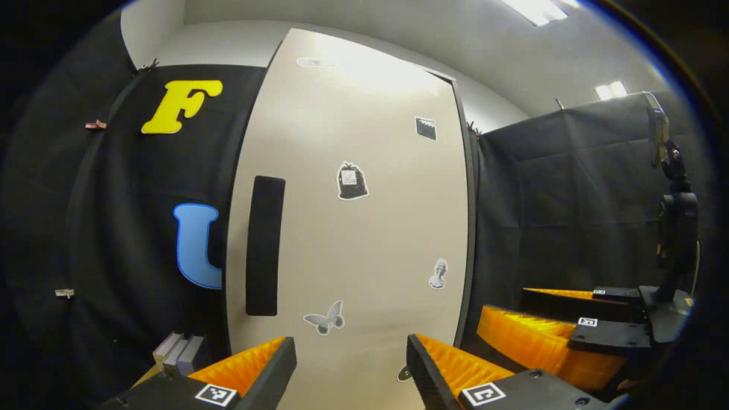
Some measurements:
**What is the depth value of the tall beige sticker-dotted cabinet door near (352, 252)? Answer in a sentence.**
The camera is 316 mm from the tall beige sticker-dotted cabinet door near (352, 252).

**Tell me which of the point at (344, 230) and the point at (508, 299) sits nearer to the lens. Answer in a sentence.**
The point at (344, 230) is closer to the camera.

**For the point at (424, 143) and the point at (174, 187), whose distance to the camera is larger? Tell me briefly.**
Farther: the point at (174, 187)

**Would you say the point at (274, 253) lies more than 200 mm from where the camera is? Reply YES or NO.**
YES.

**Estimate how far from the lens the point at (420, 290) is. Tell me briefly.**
Looks like 337 mm.

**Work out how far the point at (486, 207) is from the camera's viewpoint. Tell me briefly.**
Looks like 1232 mm.

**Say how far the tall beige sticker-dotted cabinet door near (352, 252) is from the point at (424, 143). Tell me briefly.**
Straight line: 236 mm.

